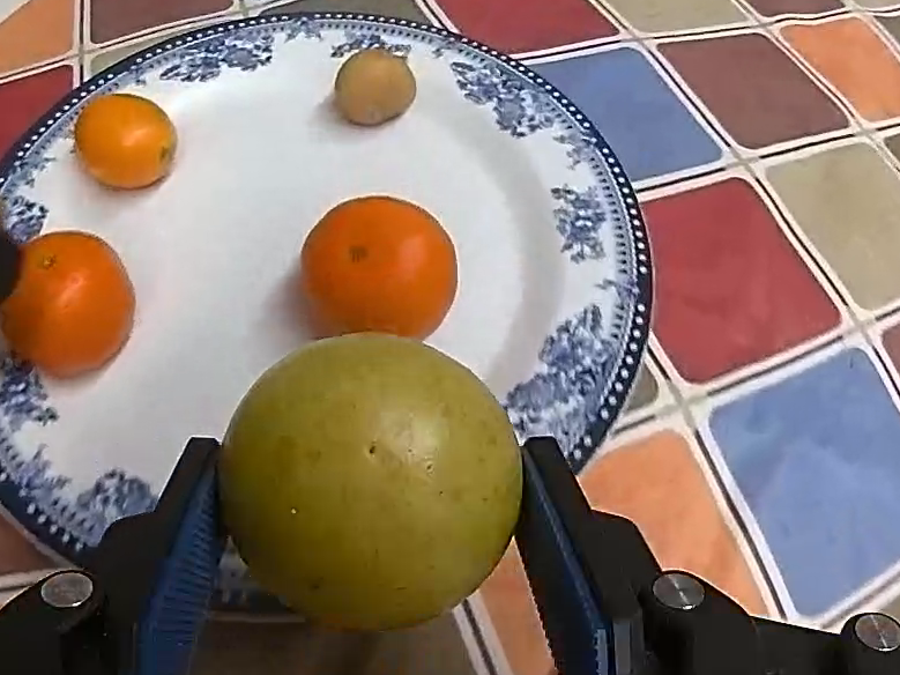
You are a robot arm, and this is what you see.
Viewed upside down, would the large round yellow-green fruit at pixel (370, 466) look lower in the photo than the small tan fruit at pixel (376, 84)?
no
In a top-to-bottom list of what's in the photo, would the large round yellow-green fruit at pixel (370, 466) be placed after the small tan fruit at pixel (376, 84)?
yes
